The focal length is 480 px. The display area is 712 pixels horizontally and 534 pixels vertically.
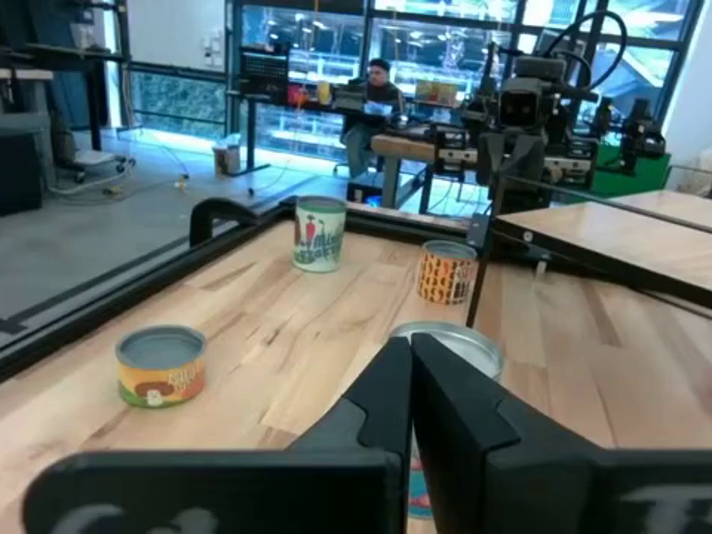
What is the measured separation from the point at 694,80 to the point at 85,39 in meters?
4.513

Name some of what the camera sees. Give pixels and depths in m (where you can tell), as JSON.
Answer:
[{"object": "white-topped can", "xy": [456, 344]}, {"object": "orange can", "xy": [448, 275], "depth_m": 0.550}]

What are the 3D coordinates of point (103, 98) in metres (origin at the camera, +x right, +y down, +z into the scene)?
(-2.179, -1.449, 4.159)

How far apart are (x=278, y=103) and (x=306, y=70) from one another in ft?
1.305

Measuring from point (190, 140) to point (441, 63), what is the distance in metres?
2.457

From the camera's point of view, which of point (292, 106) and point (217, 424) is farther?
point (292, 106)

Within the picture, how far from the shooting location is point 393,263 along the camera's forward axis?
2.183 ft

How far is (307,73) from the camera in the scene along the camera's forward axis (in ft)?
13.272

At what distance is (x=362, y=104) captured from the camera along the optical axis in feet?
9.298

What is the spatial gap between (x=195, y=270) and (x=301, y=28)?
3.925 m

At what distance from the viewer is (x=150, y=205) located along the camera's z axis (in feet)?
10.813

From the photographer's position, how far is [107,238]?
2.678m

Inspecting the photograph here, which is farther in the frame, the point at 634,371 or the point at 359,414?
the point at 634,371

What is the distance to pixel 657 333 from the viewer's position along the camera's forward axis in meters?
0.556

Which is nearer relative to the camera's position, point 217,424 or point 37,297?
point 217,424

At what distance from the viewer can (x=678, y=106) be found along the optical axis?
3384mm

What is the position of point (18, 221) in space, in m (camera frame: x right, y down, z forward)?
(-1.939, -0.259, 2.768)

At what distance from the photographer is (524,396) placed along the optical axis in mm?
408
